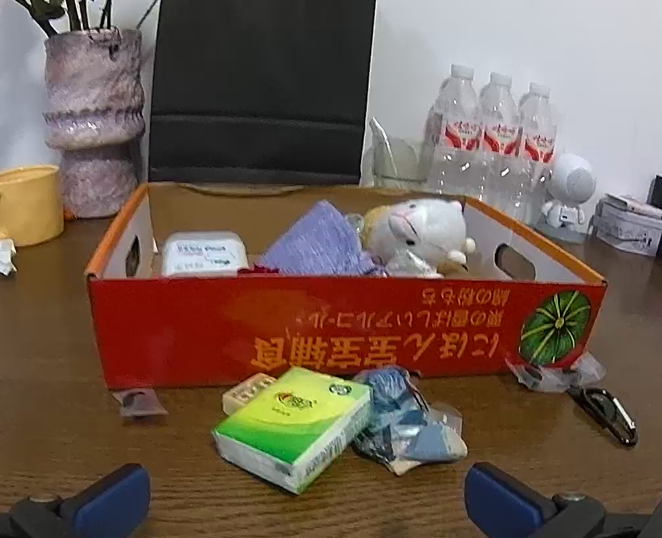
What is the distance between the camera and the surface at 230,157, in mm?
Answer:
Looks like 578mm.
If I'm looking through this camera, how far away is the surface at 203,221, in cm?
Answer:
Approximately 46cm.
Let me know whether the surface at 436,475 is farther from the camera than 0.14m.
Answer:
Yes.
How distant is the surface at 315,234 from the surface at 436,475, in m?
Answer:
0.19m or so.
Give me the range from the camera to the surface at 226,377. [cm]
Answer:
Approximately 27cm.
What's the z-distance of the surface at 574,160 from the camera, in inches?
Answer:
Somewhere near 27in.
